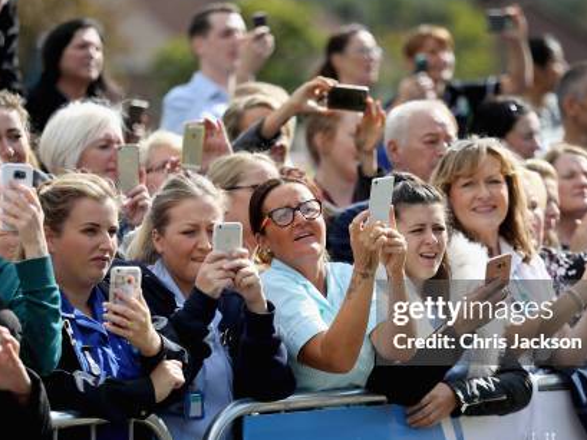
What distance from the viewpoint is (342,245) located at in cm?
705

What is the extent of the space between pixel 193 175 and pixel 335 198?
2.34 m

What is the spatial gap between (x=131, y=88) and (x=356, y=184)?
56.5 metres

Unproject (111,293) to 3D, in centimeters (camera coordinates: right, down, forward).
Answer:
(-61, 24, 543)

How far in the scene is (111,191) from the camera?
6.04 m

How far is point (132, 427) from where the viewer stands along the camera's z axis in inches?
223

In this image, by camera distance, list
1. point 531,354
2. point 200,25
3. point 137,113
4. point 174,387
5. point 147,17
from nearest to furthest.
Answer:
point 174,387, point 531,354, point 137,113, point 200,25, point 147,17

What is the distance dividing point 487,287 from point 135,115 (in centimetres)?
299

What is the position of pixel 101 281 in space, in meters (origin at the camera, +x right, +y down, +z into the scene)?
(-0.71, 0.23, 6.00)

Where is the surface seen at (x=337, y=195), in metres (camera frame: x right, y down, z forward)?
(0.24, -0.13, 8.68)

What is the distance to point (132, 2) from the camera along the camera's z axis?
7792cm

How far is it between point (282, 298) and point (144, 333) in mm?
827

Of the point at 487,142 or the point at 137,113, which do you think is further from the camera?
the point at 137,113

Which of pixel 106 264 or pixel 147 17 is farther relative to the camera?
pixel 147 17

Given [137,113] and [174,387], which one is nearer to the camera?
[174,387]

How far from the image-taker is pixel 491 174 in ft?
23.6

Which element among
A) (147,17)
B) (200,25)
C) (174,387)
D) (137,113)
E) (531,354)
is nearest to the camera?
(174,387)

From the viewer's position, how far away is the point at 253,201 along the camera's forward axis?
6313mm

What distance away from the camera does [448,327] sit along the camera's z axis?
20.3ft

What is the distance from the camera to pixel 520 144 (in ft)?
31.3

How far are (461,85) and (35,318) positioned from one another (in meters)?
6.67

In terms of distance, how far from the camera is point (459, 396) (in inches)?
248

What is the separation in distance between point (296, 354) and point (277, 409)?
0.23 meters
